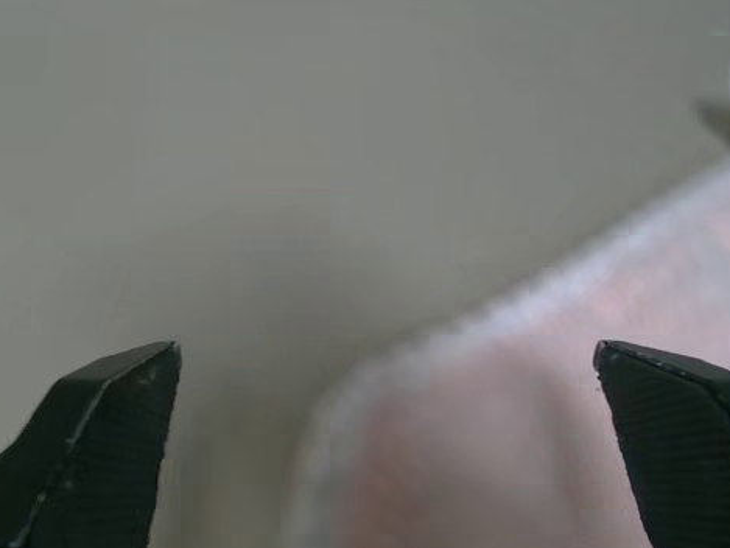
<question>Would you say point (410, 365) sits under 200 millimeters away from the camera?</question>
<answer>yes</answer>
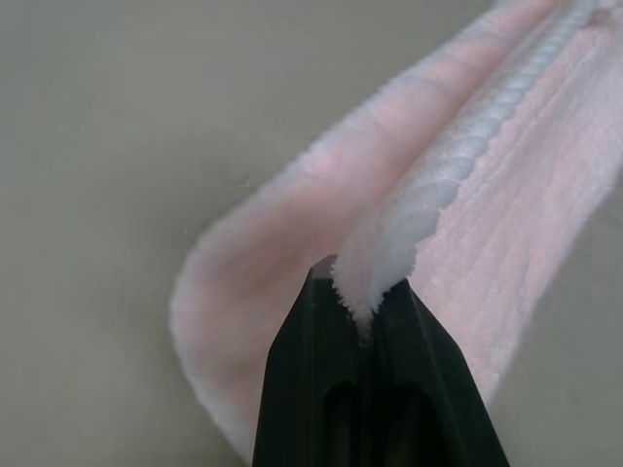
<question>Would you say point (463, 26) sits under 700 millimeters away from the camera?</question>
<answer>yes</answer>
